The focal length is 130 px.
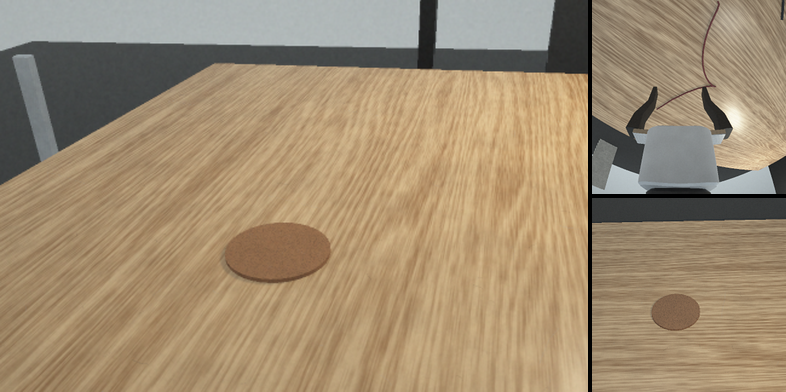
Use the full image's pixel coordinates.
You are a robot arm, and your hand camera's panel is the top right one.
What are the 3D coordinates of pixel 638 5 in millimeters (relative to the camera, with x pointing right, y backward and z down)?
(-84, -168, -152)

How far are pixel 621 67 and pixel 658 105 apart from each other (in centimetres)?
13.1

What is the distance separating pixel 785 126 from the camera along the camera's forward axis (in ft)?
1.502

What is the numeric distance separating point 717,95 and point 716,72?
65mm

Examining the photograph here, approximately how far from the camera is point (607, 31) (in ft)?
0.628

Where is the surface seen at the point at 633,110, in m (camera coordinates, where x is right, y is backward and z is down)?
(-0.151, -0.336, 0.043)

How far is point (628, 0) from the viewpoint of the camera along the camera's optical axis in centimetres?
16.0

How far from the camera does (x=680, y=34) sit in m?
0.209

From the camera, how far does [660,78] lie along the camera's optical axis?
0.882ft

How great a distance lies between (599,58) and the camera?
0.228 metres

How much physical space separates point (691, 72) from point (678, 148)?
196 millimetres

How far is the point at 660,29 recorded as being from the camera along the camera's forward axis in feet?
0.658

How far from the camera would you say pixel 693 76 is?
269 mm

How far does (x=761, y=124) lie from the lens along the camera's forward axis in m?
0.411

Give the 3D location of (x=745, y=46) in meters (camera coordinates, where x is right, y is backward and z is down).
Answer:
(0.114, -0.228, -0.095)
